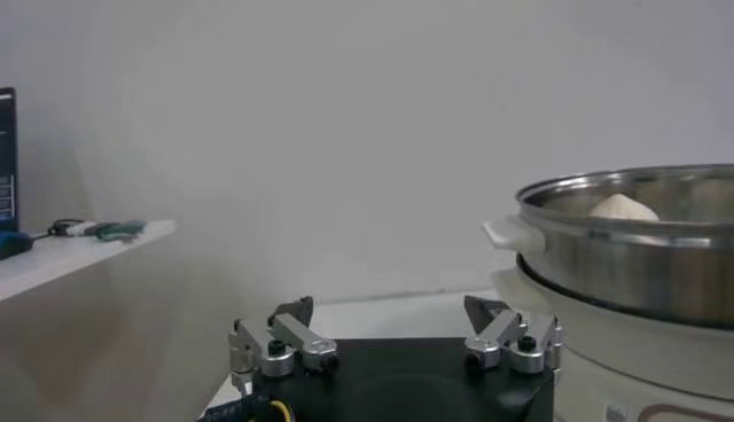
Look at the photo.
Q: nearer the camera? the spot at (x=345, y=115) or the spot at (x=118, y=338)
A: The spot at (x=345, y=115).
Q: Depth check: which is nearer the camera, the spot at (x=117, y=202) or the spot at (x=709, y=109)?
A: The spot at (x=709, y=109).
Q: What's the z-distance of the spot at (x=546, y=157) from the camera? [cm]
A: 67.1 cm.
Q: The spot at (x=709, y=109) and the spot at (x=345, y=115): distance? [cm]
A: 61.9 cm.
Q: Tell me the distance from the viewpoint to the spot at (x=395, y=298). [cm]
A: 73.3 cm.
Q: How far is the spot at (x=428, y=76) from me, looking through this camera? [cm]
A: 65.7 cm.
